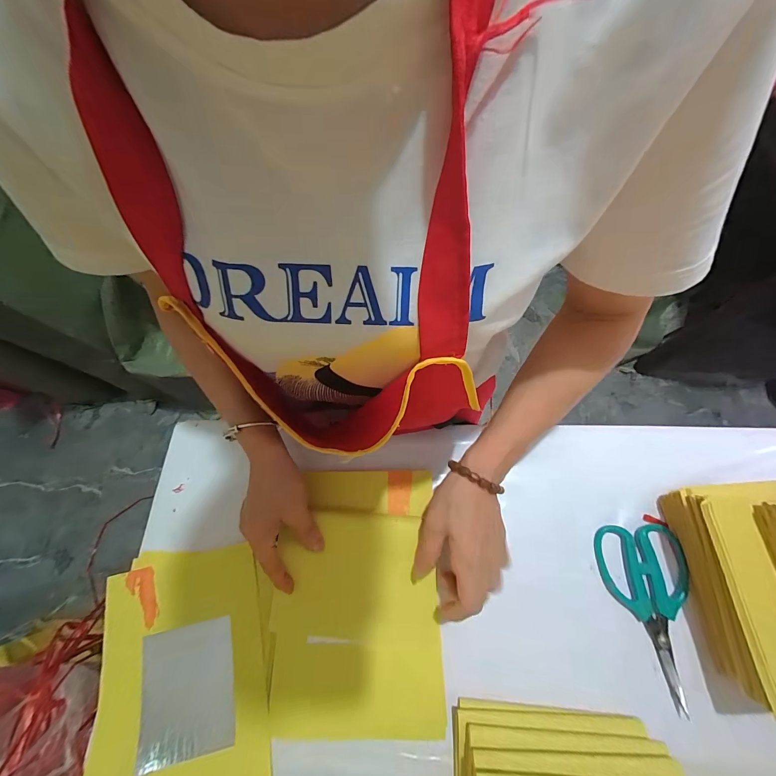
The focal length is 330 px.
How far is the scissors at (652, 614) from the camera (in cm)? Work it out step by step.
Opposite edges: (596, 532), (689, 719)
Physical size across the line of sight ≈ 20.3 cm
Apparent size = √((689 − 596)² + (719 − 532)²) = 209 px
Distance from the camera = focal length × physical size ÷ apparent size = 330 × 20.3 ÷ 209 = 32.1 cm
